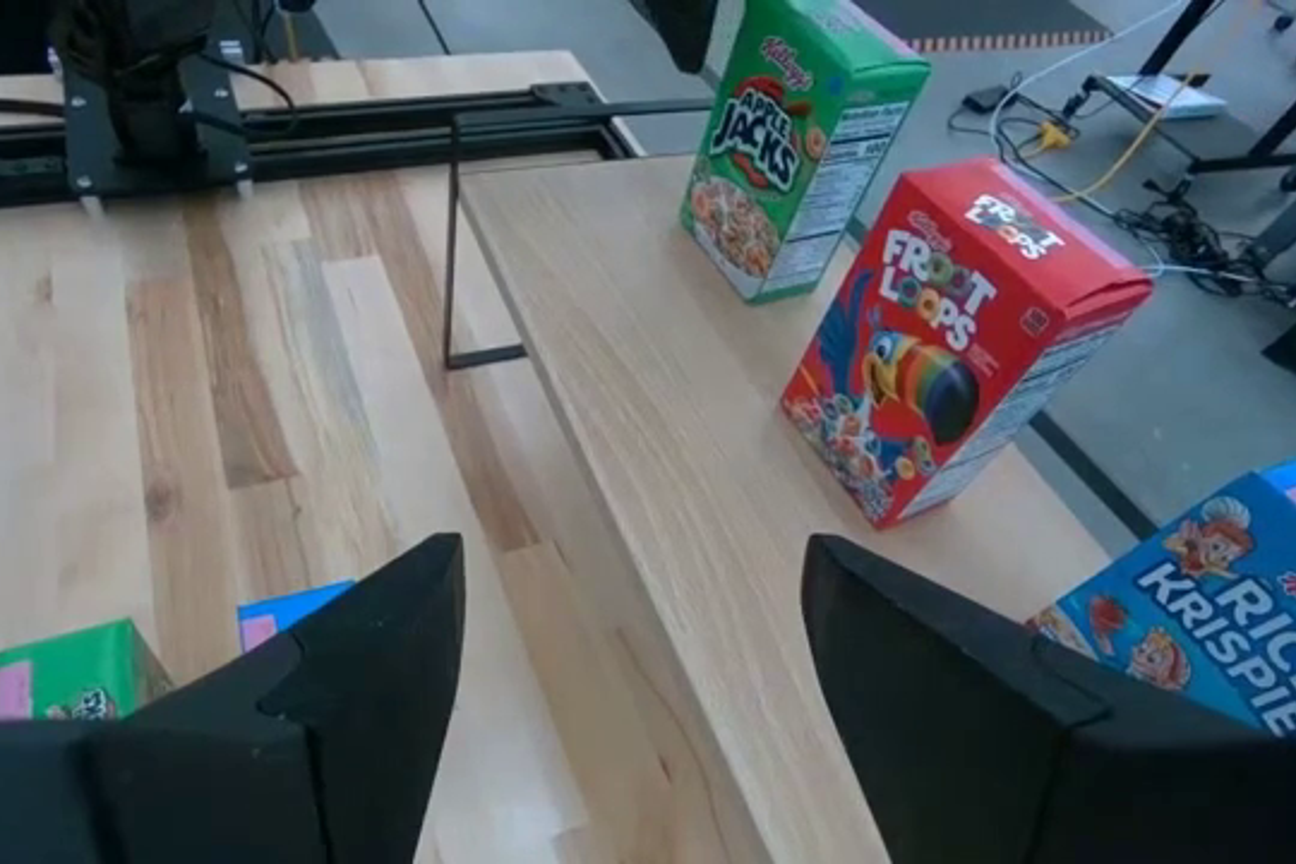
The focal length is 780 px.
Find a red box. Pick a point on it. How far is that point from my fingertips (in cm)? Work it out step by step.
Where the fingertips would meet: pixel (641, 569), depth ~ 10.9 cm
Red box: pixel (992, 291), depth ~ 23.4 cm
Ahead = object depth - fingertip depth = 23.4 - 10.9 = 12.5 cm
Right of the fingertips ~ 11.9 cm
Down from the fingertips ~ -6.3 cm
Total distance = sqrt(ahead**2 + right**2 + down**2) = sqrt(12.5**2 + 11.9**2 + (-6.3)**2) = 18.4 cm
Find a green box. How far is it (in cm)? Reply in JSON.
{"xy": [822, 75], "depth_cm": 30.3}
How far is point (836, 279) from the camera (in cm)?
40.5
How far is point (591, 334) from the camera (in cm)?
35.4
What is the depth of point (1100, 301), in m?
0.22
